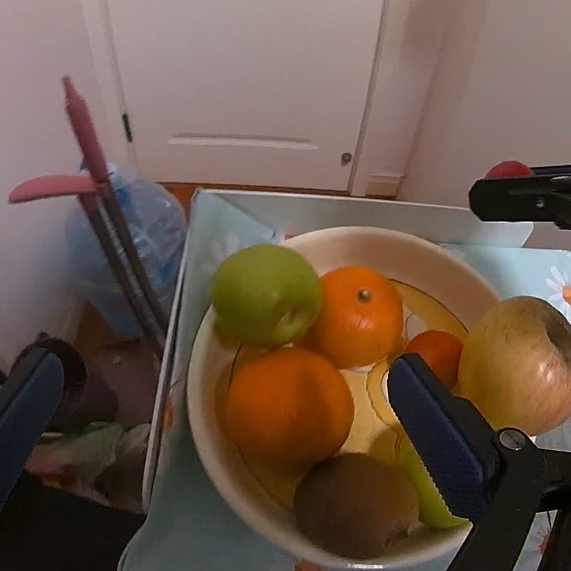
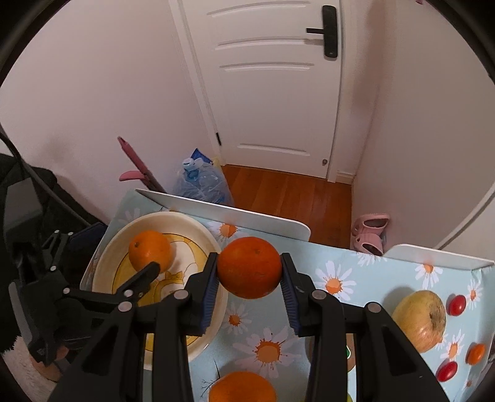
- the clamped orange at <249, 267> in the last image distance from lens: 3.8 inches
